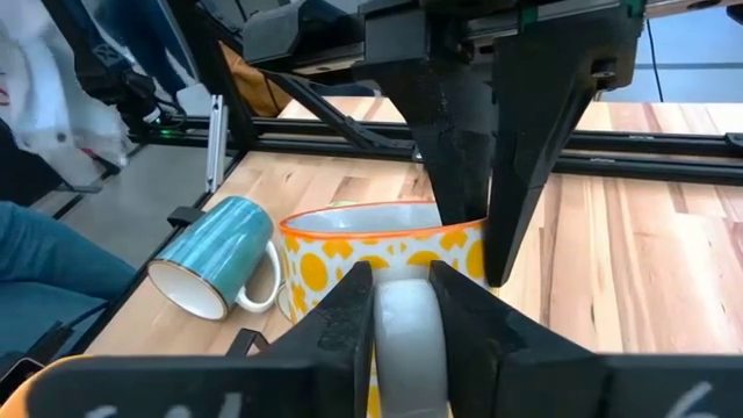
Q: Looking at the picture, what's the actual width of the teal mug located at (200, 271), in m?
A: 0.132 m
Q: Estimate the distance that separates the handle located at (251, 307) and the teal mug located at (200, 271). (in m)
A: 0.072 m
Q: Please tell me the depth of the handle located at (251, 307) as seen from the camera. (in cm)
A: 41.1 cm
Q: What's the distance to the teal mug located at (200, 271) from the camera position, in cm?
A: 36.9 cm
